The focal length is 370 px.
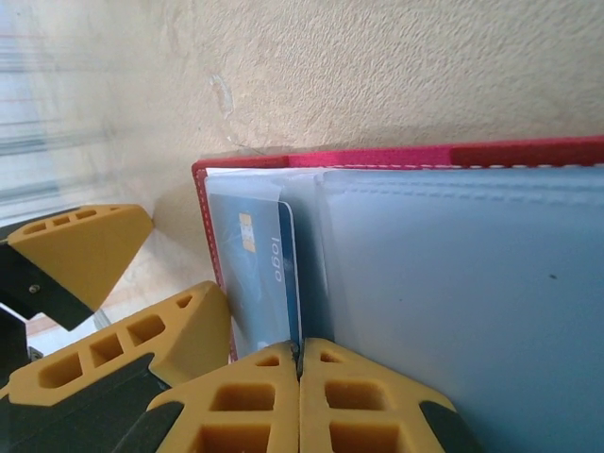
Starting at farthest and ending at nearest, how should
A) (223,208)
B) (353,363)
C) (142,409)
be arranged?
(223,208) > (142,409) > (353,363)

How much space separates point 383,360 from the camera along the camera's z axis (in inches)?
3.09

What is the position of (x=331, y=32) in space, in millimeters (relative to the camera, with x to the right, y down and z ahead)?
(6, -38, 73)

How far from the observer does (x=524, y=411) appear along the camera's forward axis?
0.187 ft

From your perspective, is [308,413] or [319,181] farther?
[319,181]

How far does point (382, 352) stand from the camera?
3.08 inches

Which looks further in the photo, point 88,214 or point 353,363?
point 88,214

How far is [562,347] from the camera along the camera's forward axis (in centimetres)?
5.0

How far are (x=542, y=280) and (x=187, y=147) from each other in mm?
126

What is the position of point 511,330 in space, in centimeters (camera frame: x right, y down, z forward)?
(3.2, 1.6, 5.5)

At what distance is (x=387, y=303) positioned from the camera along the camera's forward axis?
73mm

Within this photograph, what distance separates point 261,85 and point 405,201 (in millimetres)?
52

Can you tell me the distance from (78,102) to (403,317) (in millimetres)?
300

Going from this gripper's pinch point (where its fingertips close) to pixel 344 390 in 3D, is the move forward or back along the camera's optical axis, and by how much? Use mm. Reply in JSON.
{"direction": "back", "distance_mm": 22}

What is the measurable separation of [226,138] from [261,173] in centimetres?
2.6

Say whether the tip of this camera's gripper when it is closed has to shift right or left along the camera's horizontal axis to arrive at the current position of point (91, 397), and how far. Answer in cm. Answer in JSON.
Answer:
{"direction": "left", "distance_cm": 5.3}

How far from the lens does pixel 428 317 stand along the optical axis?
6.6cm

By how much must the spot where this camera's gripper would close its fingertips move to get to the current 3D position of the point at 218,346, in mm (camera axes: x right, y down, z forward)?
(-28, 7, 29)

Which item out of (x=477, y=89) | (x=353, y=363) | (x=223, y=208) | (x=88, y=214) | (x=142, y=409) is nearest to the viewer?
(x=477, y=89)

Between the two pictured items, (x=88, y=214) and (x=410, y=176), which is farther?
(x=88, y=214)

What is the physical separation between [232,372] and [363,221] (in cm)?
4.0

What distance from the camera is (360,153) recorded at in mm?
74

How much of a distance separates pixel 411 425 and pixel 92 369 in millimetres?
85

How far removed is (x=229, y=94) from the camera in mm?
109

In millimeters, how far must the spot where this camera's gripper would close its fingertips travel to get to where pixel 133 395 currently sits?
46

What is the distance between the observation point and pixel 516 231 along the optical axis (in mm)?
51

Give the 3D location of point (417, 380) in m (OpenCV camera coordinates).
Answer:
(0.023, 0.031, 0.072)
